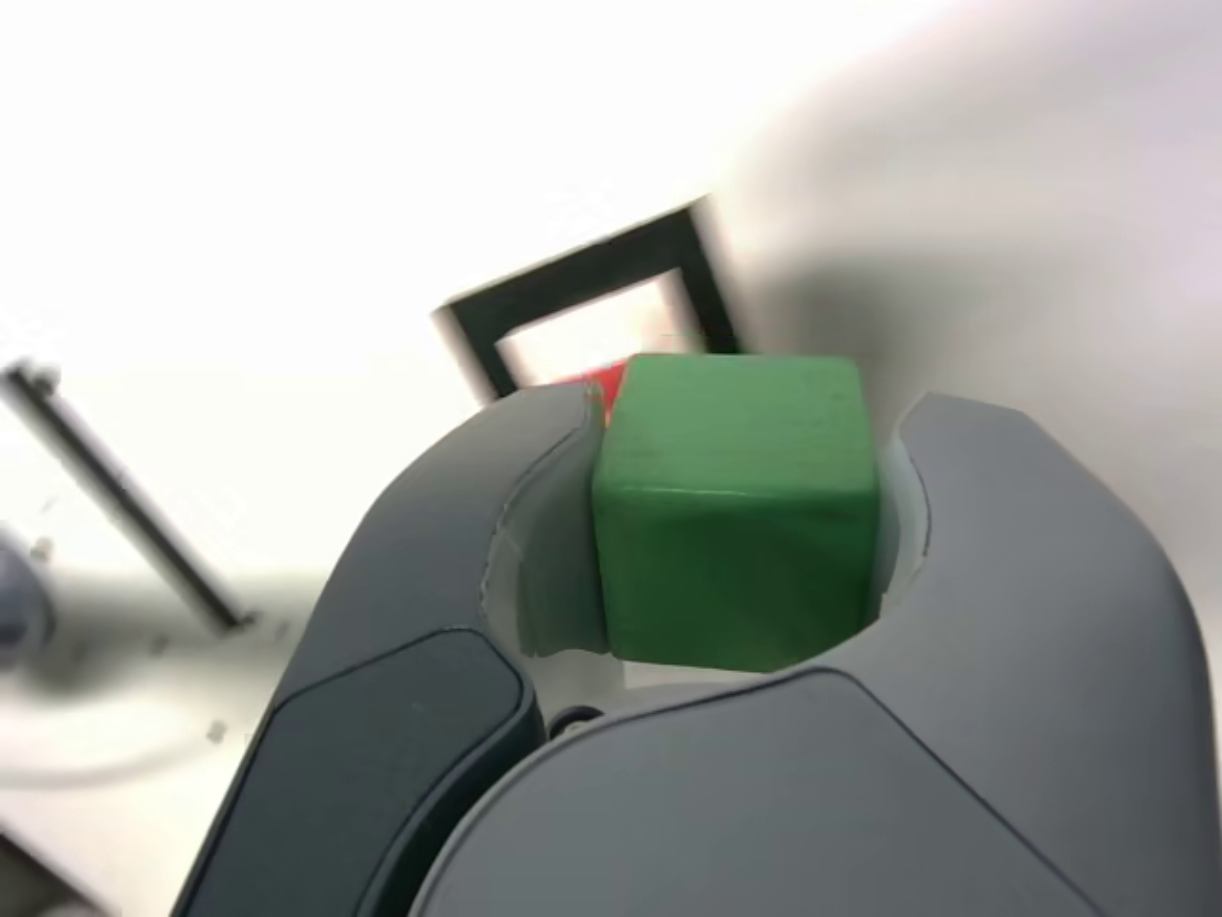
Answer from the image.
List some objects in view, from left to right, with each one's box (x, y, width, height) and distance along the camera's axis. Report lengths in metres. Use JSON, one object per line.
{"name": "black metal bar", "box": [0, 363, 248, 267], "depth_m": 0.303}
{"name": "black square frame", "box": [441, 199, 300, 198], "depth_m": 0.259}

